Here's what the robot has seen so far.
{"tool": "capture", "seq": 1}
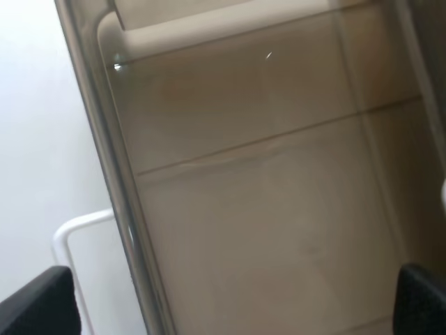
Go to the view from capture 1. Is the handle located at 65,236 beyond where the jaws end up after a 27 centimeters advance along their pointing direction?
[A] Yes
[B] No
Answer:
B
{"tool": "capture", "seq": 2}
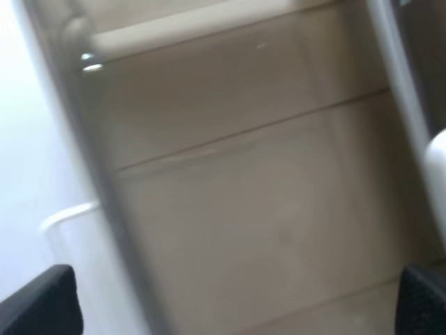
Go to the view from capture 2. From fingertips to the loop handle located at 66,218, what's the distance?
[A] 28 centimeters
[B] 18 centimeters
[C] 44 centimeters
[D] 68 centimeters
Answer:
B
